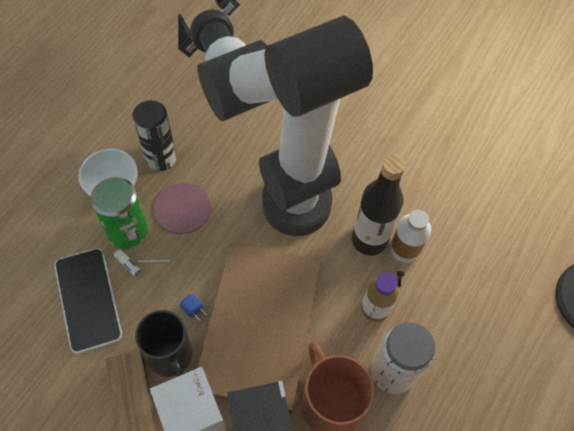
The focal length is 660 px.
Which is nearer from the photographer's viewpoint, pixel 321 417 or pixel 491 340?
pixel 321 417

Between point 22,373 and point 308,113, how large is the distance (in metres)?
0.566

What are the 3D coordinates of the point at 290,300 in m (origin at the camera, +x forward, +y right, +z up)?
(1.001, 0.006, -0.129)

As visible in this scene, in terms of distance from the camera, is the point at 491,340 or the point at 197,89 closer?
the point at 491,340

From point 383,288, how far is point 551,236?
0.351m

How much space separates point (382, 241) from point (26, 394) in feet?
1.875

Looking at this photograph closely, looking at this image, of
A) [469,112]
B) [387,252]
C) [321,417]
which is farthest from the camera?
[469,112]

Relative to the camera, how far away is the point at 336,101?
31.38 inches

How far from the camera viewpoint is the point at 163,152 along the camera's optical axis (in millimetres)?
1077

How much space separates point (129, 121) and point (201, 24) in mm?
245

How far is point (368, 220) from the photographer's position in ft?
3.185

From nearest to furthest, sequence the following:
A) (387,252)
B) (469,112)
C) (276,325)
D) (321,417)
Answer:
(321,417) → (276,325) → (387,252) → (469,112)

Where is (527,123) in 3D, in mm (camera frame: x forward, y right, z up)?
(1197, 435, 167)

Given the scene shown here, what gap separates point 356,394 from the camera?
95.9 centimetres

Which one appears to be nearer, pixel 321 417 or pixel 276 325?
pixel 321 417

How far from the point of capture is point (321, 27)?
0.743 metres

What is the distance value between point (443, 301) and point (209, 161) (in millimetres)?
453

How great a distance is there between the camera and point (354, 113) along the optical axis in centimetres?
119.5

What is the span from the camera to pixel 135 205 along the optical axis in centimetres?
97.6

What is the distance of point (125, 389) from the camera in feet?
3.052

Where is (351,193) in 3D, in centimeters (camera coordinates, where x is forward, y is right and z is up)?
(111.8, 11.0, 3.7)

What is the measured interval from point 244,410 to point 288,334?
224 mm

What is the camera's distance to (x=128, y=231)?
1006mm
